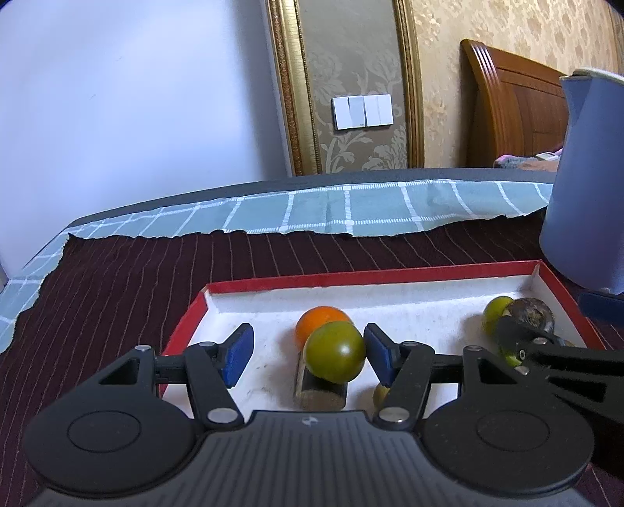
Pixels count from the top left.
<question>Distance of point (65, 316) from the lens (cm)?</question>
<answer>28.3 centimetres</answer>
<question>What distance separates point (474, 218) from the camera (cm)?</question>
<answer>36.1 centimetres</answer>
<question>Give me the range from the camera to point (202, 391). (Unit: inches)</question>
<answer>2.7 inches</answer>
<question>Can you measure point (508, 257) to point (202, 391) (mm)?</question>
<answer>328 millimetres</answer>
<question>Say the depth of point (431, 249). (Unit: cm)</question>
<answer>30.9 centimetres</answer>
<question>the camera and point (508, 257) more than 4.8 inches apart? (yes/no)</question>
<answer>yes</answer>
